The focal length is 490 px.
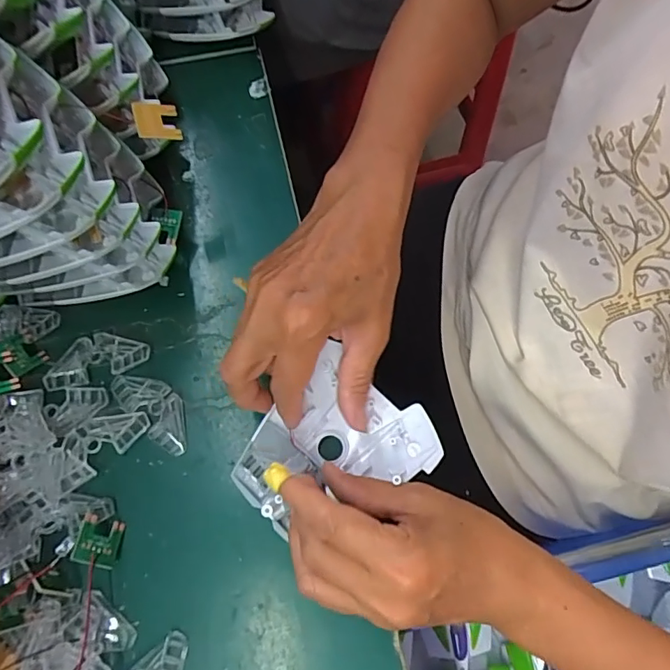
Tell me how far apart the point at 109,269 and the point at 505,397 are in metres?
0.30

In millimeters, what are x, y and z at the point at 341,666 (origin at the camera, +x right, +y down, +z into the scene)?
(4, 188, 278)

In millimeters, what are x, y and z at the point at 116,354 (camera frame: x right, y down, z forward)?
(-147, 13, 330)

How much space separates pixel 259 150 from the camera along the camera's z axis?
1.301ft

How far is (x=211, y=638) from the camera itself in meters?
0.28

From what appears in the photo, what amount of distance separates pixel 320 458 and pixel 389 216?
0.500 feet

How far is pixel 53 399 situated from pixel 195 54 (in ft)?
1.02

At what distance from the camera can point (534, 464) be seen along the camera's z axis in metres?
0.40

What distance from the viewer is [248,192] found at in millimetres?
387

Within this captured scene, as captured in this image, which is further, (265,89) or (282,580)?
(265,89)

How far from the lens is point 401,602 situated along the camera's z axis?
0.743ft

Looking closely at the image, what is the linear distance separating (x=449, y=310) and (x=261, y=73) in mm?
269

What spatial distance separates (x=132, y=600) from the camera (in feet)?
0.94

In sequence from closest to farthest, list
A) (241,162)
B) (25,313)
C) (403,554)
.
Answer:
1. (403,554)
2. (25,313)
3. (241,162)

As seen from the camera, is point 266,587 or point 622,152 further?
point 266,587

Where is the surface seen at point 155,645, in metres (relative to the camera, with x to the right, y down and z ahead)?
(-0.103, 0.177, 0.280)

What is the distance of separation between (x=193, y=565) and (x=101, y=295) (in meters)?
0.18

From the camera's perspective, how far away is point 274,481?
26.1cm

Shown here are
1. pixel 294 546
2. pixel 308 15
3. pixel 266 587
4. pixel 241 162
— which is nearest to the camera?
pixel 294 546

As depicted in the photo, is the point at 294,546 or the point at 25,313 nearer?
the point at 294,546

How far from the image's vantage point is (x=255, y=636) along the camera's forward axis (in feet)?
0.93

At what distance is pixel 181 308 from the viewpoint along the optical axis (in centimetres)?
34.7

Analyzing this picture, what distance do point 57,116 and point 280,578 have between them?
0.30m
